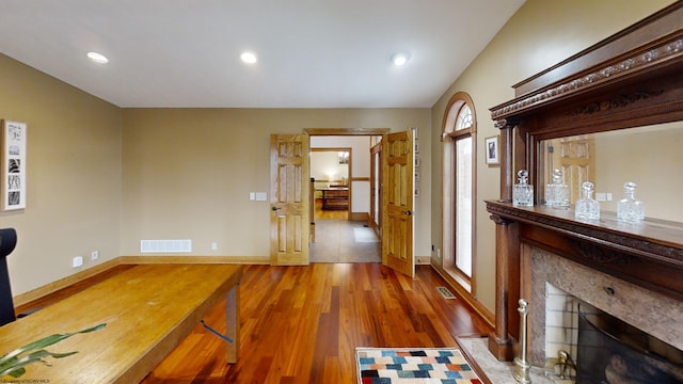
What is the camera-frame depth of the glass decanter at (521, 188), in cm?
180.6
